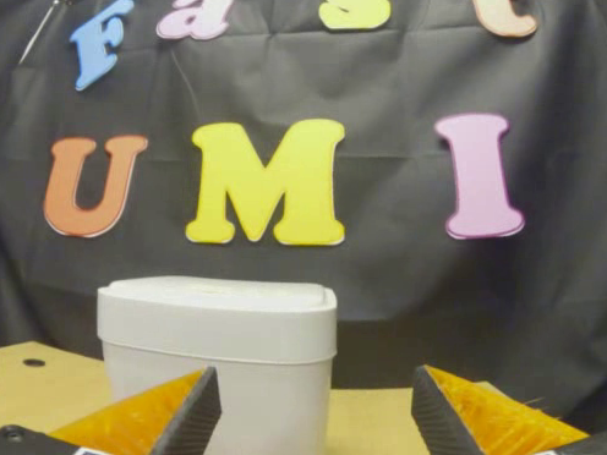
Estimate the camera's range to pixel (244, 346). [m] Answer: 0.276 metres
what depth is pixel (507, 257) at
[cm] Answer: 73.1 centimetres
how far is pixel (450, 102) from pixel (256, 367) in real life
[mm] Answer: 772 millimetres
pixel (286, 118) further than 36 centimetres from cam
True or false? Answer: true
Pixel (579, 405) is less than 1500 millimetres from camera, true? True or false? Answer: true
